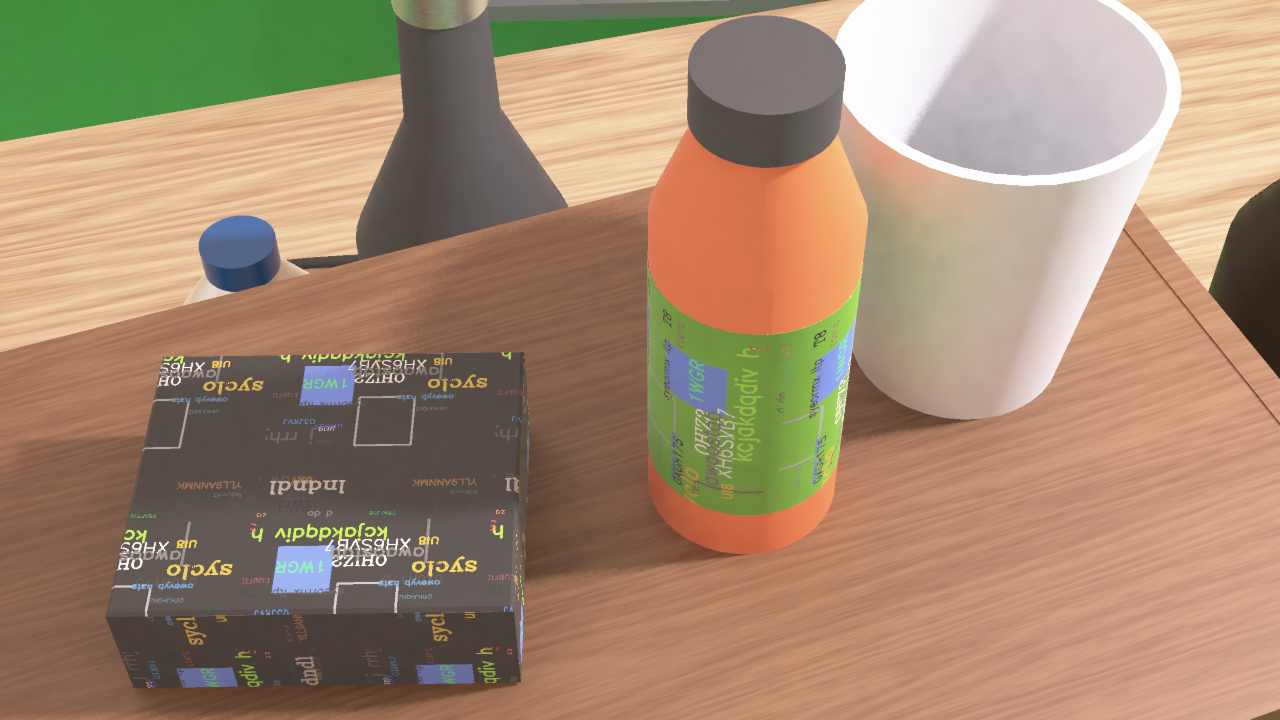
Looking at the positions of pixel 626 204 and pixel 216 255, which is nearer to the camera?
pixel 626 204

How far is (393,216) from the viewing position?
1.959 ft

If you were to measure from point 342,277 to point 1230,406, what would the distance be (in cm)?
23.3

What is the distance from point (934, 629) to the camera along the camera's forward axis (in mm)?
404

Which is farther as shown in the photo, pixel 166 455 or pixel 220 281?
pixel 220 281

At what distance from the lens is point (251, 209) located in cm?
90.6

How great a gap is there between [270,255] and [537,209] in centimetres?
14.3

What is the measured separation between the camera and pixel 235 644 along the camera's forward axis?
381mm

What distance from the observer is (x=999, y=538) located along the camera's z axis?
1.380 ft

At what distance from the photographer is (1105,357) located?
459mm

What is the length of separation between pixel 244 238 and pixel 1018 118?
0.358m

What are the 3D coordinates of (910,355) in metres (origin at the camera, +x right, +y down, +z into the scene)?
(0.065, -0.001, 0.431)

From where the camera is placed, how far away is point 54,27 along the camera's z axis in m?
2.468

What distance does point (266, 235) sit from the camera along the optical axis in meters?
0.701

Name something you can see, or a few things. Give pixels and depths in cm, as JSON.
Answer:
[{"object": "bottle", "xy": [753, 290], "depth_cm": 35.3}]

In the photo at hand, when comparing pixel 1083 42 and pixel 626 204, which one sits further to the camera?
pixel 626 204

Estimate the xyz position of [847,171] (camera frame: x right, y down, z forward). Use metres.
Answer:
(0.041, -0.038, 0.356)

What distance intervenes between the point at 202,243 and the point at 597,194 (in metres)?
0.264
